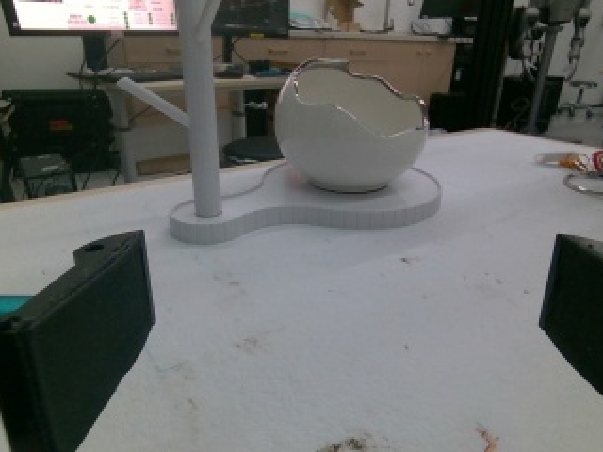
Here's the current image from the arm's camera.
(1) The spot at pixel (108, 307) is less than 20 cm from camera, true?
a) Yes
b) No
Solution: a
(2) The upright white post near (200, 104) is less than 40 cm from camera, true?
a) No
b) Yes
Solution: b
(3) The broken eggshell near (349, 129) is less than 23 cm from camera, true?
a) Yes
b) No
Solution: b
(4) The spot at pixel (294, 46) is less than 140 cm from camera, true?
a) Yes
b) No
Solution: b
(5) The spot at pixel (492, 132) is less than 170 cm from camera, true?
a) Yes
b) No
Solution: a
